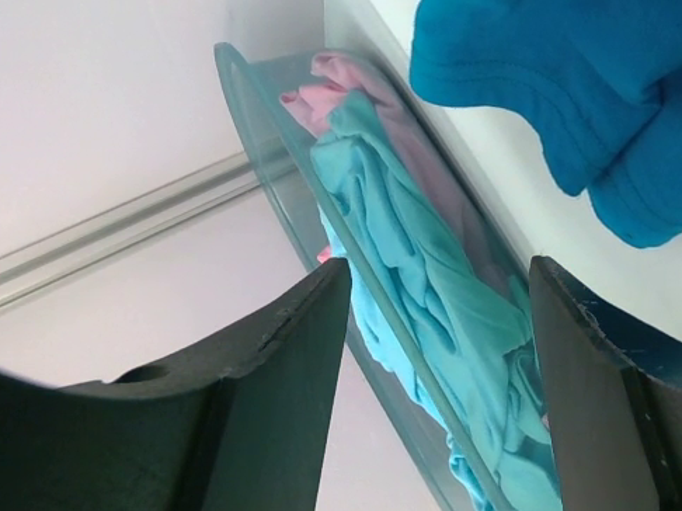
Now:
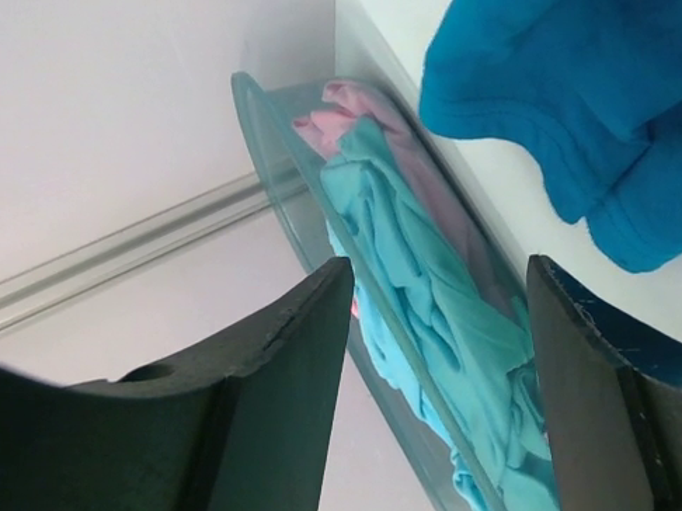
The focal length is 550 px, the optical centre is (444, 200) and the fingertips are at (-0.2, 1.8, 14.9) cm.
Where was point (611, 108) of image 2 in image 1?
[617, 67]
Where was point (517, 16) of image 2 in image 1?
out of view
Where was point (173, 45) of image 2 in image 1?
[151, 14]
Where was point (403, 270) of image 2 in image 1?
[396, 249]
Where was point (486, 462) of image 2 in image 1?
[482, 446]
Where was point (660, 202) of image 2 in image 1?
[671, 170]
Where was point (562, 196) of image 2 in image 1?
[563, 166]
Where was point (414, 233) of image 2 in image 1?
[407, 211]
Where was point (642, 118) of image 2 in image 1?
[652, 76]
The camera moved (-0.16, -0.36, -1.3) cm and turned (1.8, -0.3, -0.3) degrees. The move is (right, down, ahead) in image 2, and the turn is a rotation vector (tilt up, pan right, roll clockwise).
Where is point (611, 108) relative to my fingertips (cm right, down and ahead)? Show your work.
In image 1: (617, 67)
Lens distortion: small
Without the rotation = (617, 67) rotated by (-1.8, 0.3, 0.3) degrees = (620, 86)
Parallax in y = 86 - 108 = -22 px
Pixels from centre = 86 - 200 = -114 px
Depth = (focal length · move down - pixels from centre · move ahead) / parallax = (550 · (-0.36) - (-114) · (-1.3)) / (-22) = (-198 - 148.2) / (-22) = -346.2 / (-22) = 15.7 cm
Right of the camera = (x - centre x) · depth / focal length = (611 - 444) · 15.7 / 550 = 4.8 cm
Down from the camera = (y - centre y) · depth / focal length = (108 - 200) · 15.7 / 550 = -2.6 cm
From the fingertips = (right, down, depth) - fingertips = (4.8, -2.6, 15.7) - (-0.2, 1.8, 14.9) = (5.0, -4.4, 0.8) cm
Between the fingers? no
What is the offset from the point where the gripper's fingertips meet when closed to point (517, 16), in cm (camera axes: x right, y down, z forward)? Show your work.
In image 1: out of view, so can't triangulate
Depth ≈ 14.2 cm
Right of the camera = (x - centre x) · depth / focal length = (517 - 444) · 14.2 / 550 = 1.9 cm
Down from the camera = (y - centre y) · depth / focal length = (16 - 200) · 14.2 / 550 = -4.8 cm
From the fingertips = (right, down, depth) - fingertips = (1.9, -4.8, 14.2) - (-0.2, 1.8, 14.9) = (2.1, -6.6, -0.7) cm
Between the fingers? no
